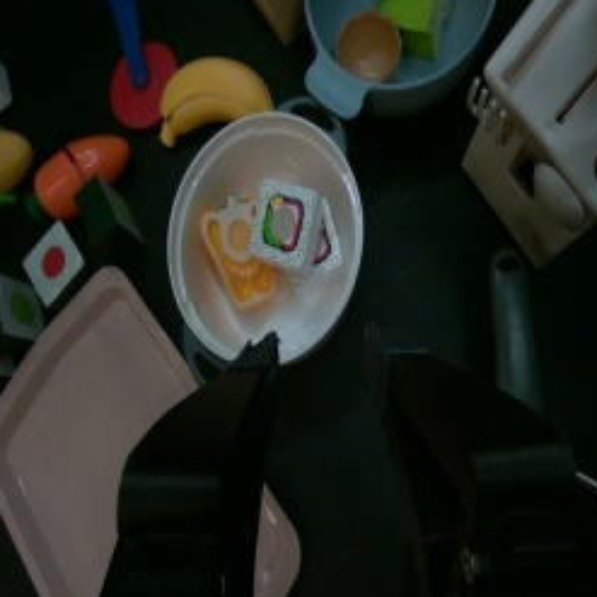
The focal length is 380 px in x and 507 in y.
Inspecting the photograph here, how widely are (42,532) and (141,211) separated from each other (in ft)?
0.685

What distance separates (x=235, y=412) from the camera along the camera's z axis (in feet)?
0.301

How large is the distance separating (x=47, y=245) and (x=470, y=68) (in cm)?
37.1

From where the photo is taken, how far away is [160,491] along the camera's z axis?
0.073 metres

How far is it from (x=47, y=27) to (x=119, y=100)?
0.135 meters

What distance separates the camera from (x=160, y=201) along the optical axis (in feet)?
1.092

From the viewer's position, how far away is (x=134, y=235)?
308mm

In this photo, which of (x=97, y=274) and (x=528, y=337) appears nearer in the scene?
(x=528, y=337)

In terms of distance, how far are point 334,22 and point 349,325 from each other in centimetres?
17.5

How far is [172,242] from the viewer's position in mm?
247

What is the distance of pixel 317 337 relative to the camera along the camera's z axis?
22.3 centimetres

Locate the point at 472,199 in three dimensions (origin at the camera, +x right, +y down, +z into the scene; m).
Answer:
(0.129, -0.055, 0.280)

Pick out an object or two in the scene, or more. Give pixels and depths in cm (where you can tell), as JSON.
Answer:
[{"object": "pan handle", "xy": [513, 308], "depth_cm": 22.4}, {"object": "white plate", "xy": [305, 327]}, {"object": "blue bowl", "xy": [438, 78], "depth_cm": 23.3}, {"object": "banana", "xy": [211, 95], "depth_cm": 31.6}]

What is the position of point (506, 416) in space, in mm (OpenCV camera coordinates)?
(44, 19, 79)

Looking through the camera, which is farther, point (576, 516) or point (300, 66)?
point (300, 66)

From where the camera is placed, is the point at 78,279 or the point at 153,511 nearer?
the point at 153,511

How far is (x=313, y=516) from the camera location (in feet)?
0.858

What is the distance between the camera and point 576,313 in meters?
0.251
